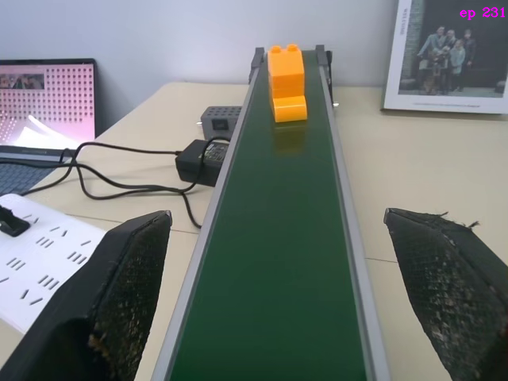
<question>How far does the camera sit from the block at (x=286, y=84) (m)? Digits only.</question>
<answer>0.31</answer>
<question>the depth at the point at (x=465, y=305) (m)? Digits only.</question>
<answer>0.06</answer>
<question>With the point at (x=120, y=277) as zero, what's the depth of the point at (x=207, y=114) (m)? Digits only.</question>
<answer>0.39</answer>
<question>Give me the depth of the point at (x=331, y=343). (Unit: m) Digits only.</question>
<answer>0.14</answer>
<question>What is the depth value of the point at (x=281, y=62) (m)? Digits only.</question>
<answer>0.30</answer>
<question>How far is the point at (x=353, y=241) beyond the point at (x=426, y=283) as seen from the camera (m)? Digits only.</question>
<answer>0.10</answer>
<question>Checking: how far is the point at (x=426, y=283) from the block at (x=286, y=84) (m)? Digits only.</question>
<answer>0.26</answer>
